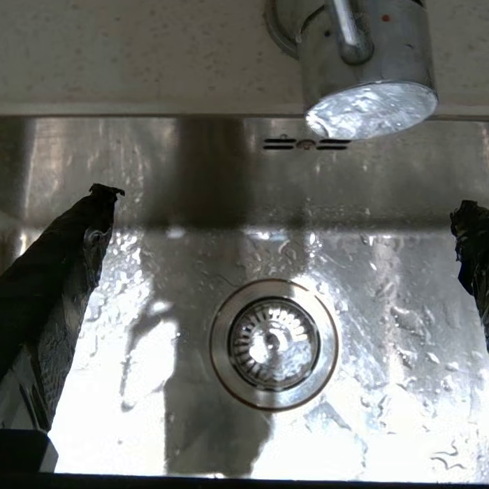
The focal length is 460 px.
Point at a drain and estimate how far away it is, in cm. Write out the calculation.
Pixel: (273, 335)
Opposite edges: (274, 279), (274, 409)
Size in pixels = 409 - 279 = 130 px
Real size ≈ 11.3 cm
Depth = focal length × real size / size in pixels = 460 × 11.3 / 130 = 40.0 cm
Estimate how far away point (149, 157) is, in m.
0.273
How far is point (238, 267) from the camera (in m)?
0.418
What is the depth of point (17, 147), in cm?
25.3
